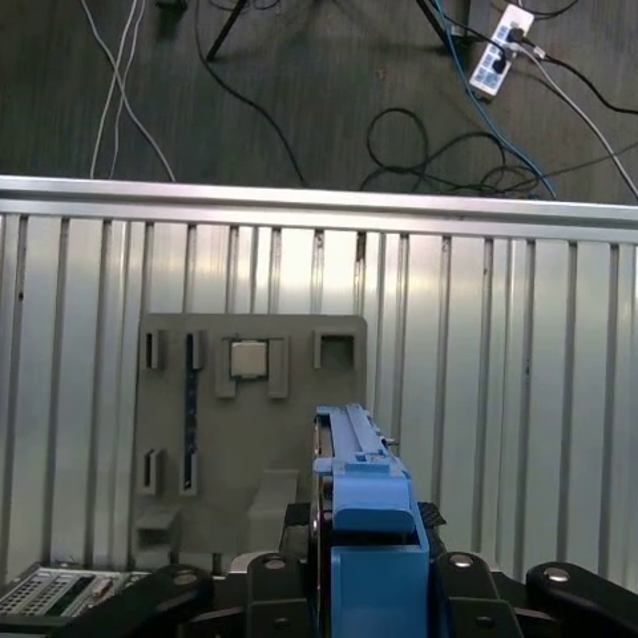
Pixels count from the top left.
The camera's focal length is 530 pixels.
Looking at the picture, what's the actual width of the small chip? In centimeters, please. Around 3.2 cm.
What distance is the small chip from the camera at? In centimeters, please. Around 47.5 cm.
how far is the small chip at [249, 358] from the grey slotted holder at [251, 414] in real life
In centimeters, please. Around 5.2 cm.
